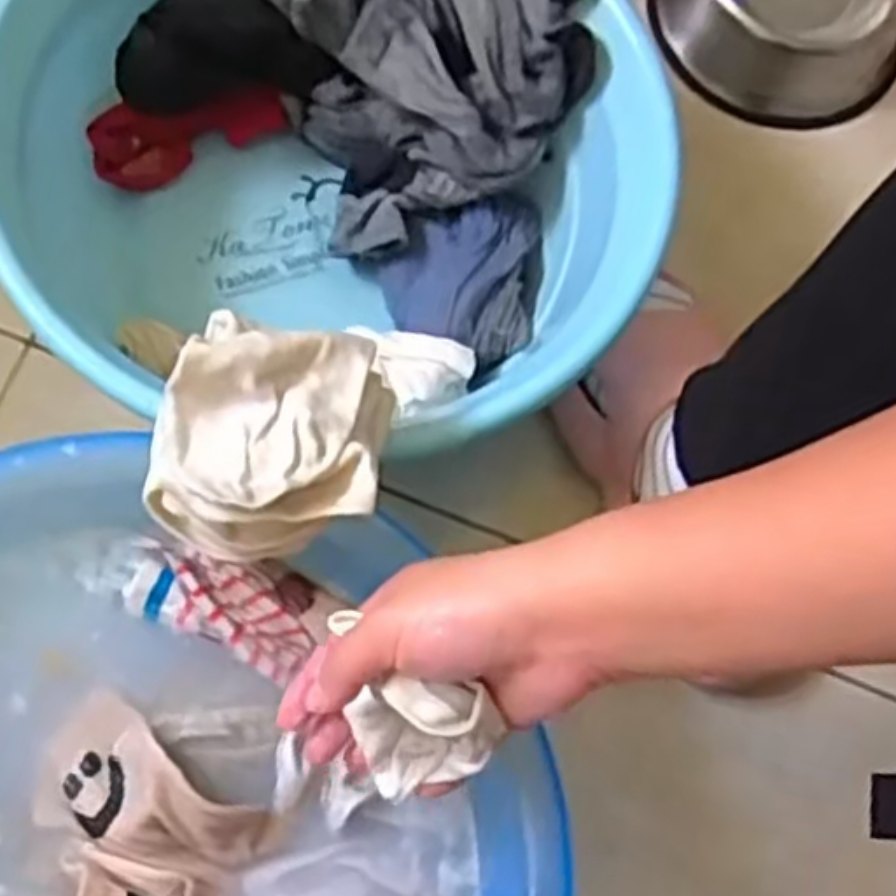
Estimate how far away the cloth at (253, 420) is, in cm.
45.5
